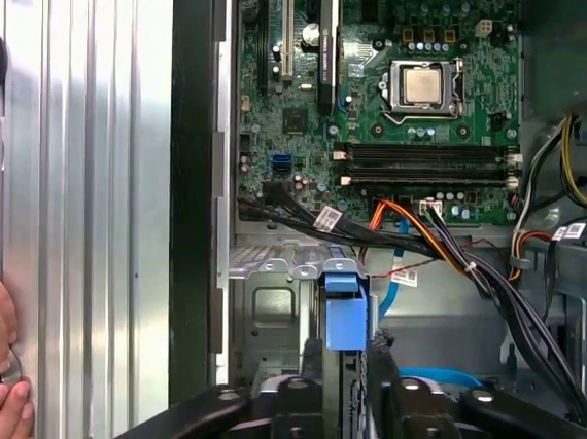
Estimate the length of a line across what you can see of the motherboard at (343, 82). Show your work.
Real span ≈ 24.2 cm
Endpoints: (240, 79), (518, 88)
Span in pixels = √((518 - 240)² + (88 - 79)²) = 278 px
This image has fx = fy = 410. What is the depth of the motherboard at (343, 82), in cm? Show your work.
Depth = focal length × real span / span in pixels = 410 × 24.2 / 278 = 35.7 cm
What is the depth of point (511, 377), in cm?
36.7
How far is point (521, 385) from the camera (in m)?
0.35
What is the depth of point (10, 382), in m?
0.35
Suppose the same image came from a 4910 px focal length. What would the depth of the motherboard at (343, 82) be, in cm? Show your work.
Depth = focal length × real span / span in pixels = 4910 × 24.2 / 278 = 427.4 cm
